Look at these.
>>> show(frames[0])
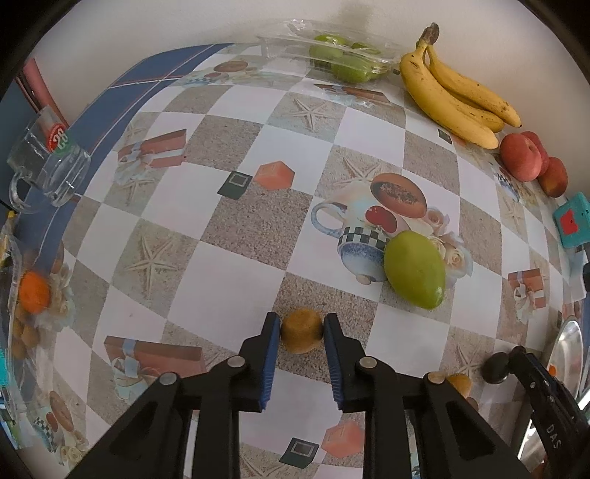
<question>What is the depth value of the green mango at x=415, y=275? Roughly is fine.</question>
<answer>0.12 m</answer>
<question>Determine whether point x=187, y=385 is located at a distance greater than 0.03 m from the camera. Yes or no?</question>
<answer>Yes</answer>
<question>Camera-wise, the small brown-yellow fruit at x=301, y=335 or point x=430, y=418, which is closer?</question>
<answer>Point x=430, y=418</answer>
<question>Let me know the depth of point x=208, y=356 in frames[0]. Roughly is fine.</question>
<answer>0.13 m</answer>
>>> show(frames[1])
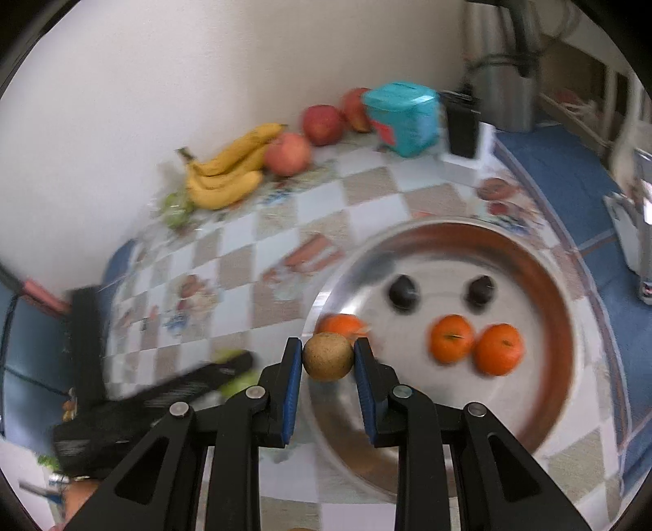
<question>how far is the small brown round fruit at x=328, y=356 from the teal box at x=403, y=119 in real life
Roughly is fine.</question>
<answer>0.28 m</answer>
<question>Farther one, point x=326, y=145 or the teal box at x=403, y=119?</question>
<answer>Point x=326, y=145</answer>
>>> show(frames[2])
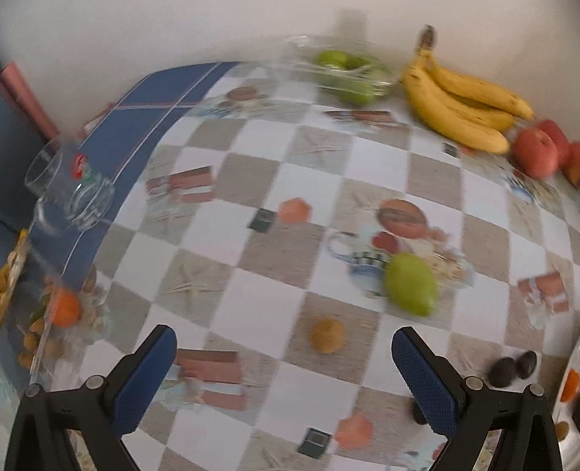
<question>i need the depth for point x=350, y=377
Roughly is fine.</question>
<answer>0.18 m</answer>
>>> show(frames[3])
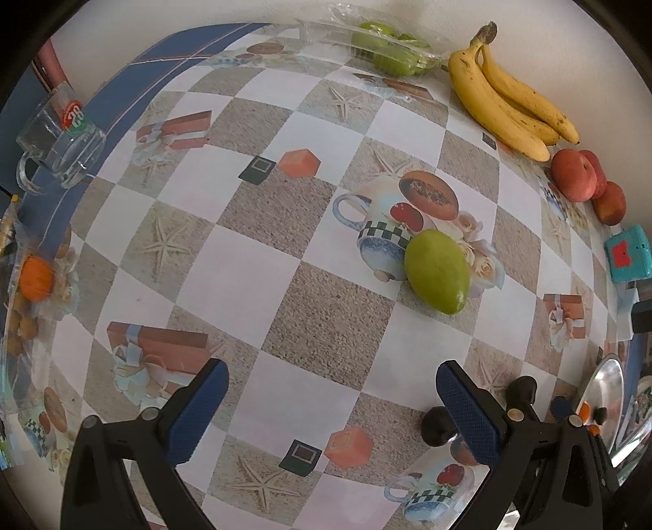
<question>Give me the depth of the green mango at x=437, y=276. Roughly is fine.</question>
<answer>0.13 m</answer>
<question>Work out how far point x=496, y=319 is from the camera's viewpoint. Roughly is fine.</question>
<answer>0.16 m</answer>
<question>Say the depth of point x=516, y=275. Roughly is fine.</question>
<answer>0.17 m</answer>
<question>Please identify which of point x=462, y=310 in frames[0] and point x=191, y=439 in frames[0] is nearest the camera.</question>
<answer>Point x=191, y=439 in frames[0]</answer>
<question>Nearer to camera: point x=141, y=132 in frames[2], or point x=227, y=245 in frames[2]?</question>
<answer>Point x=227, y=245 in frames[2]</answer>
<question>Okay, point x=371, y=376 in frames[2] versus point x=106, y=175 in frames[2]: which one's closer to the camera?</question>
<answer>Point x=371, y=376 in frames[2]</answer>
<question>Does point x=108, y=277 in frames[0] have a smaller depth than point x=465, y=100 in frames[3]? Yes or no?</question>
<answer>Yes</answer>
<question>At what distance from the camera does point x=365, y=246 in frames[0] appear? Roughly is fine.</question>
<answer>0.16 m</answer>
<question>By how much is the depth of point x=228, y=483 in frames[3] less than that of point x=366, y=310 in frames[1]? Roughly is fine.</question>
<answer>0.10 m</answer>
